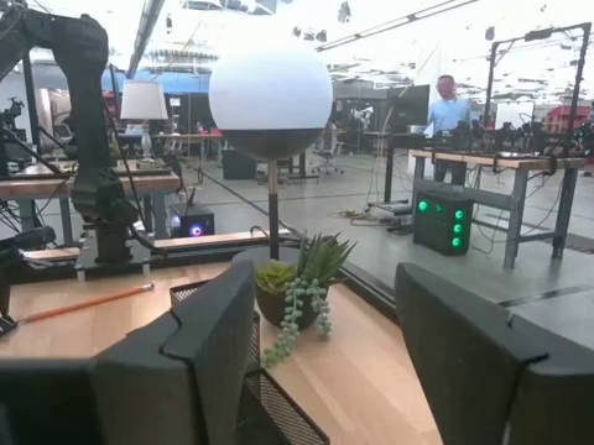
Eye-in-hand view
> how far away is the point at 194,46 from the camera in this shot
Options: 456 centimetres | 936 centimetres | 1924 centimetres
456 centimetres
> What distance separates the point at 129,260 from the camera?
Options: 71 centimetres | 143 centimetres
71 centimetres
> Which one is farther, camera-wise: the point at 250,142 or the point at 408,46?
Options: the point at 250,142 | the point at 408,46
the point at 408,46
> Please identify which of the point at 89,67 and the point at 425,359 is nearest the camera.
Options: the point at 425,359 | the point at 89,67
the point at 425,359
